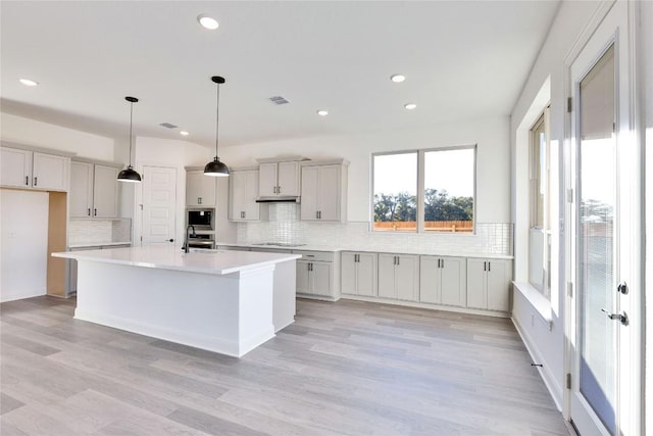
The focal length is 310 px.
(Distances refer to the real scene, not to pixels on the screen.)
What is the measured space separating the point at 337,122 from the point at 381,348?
3.48 metres

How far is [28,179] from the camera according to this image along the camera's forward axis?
4.80m

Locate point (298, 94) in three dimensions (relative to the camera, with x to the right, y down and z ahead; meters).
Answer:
(-0.36, -1.59, 4.02)

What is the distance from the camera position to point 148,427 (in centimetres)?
202

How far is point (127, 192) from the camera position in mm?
6082

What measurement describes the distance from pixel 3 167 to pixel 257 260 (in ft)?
13.9

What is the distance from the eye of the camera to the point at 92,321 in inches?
159

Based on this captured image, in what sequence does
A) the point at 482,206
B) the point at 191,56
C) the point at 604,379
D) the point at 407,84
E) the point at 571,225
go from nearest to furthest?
the point at 604,379 < the point at 571,225 < the point at 191,56 < the point at 407,84 < the point at 482,206

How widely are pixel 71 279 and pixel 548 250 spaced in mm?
7066

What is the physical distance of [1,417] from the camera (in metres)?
2.10

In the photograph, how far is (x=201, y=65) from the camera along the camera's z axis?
3.27 m

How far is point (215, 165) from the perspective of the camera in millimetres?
3746

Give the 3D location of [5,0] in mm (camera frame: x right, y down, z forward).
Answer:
(-2355, -1595, 2297)

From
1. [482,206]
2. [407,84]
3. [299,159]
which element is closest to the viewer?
[407,84]

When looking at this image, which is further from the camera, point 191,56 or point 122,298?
point 122,298

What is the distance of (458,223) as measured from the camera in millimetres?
5109

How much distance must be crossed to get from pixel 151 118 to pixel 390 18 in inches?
164

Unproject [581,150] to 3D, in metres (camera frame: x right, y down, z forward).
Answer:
(1.61, -0.43, 1.98)

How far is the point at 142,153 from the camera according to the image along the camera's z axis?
19.8 feet

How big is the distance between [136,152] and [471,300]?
21.1 feet

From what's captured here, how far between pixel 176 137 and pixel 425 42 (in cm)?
512

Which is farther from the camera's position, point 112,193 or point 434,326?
point 112,193
